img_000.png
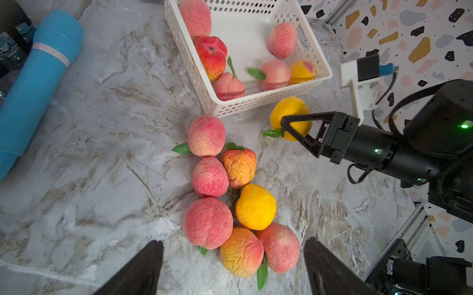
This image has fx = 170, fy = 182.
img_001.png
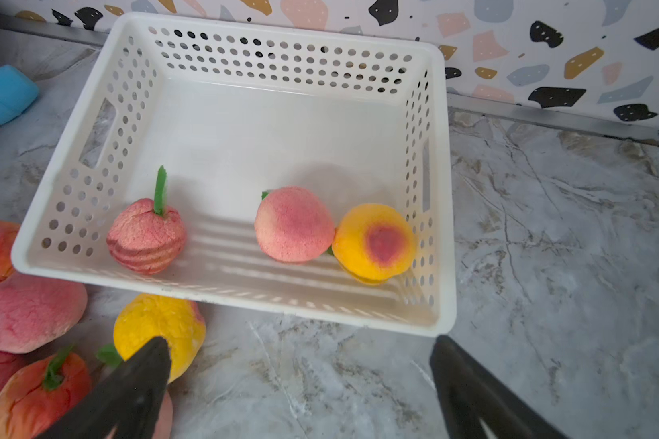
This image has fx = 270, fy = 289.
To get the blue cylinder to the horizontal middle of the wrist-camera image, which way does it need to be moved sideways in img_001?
Right.

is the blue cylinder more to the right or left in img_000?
Left.

